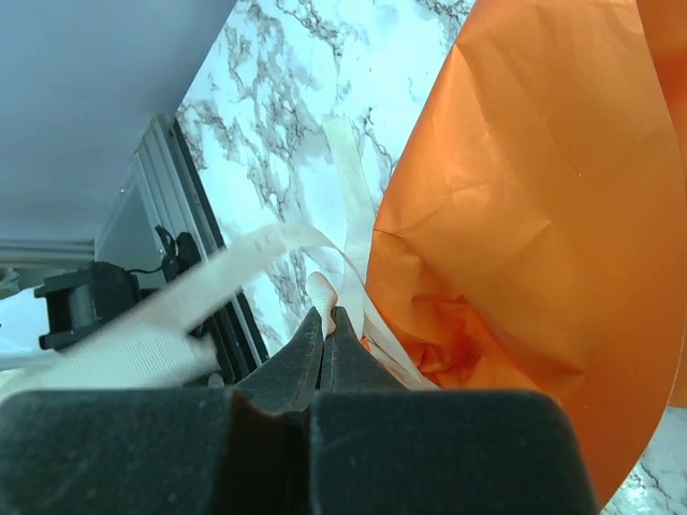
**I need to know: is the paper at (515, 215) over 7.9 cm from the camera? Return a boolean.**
true

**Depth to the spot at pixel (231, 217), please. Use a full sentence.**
The distance from the camera to the spot at pixel (231, 217) is 45.5 cm.

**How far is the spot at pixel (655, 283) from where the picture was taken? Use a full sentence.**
The camera is separated from the spot at pixel (655, 283) by 12.0 cm.

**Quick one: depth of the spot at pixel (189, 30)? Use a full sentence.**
In camera coordinates, the spot at pixel (189, 30) has a depth of 50.4 cm.

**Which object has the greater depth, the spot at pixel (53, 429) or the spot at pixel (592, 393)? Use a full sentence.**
In terms of distance to the camera, between the spot at pixel (53, 429) and the spot at pixel (592, 393) the larger belongs to the spot at pixel (592, 393).

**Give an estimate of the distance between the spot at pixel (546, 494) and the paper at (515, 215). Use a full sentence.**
From the spot at pixel (546, 494) to the paper at (515, 215) it is 12.3 cm.

